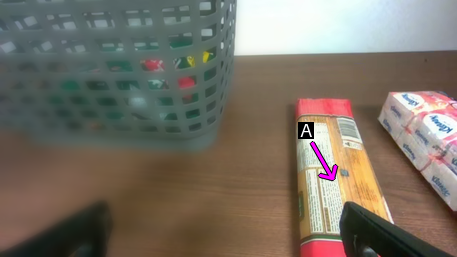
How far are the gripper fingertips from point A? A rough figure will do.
19 centimeters

